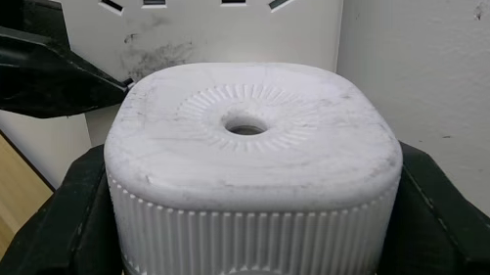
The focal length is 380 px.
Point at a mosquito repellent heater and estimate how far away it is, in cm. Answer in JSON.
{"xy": [250, 184], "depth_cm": 6.0}
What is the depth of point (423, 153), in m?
0.08
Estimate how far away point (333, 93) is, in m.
0.09
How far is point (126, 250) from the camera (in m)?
0.07
